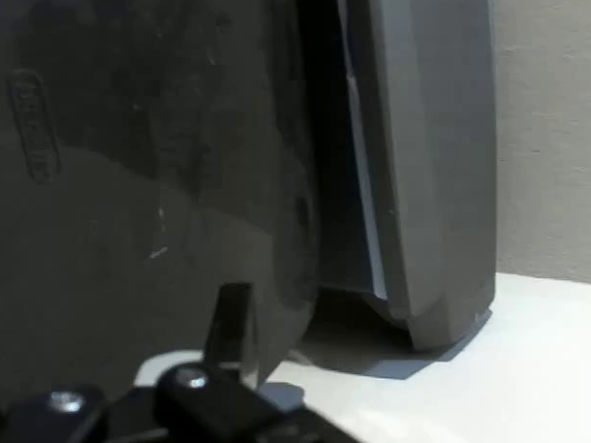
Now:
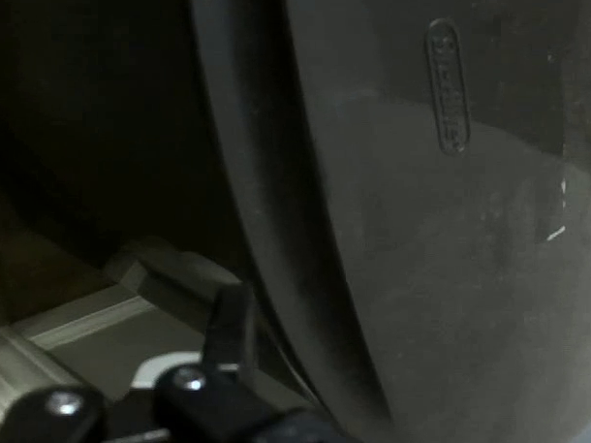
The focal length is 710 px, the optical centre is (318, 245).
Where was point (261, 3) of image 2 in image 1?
out of view
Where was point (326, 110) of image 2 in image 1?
out of view
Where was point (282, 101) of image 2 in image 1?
out of view
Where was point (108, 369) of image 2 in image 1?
out of view
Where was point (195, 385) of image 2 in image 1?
on the gripper
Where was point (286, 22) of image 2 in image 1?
out of view
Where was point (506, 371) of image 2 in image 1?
[121, 373]
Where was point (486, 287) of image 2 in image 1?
[91, 298]
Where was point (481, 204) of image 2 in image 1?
[78, 226]
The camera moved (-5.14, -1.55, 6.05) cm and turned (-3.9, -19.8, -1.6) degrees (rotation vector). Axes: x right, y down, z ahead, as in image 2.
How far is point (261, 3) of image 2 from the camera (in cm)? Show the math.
In image 1: out of view, so can't triangulate
Depth ~ 20.2 cm
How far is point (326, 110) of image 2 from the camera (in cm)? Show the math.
In image 1: out of view, so can't triangulate
Depth ~ 21.3 cm
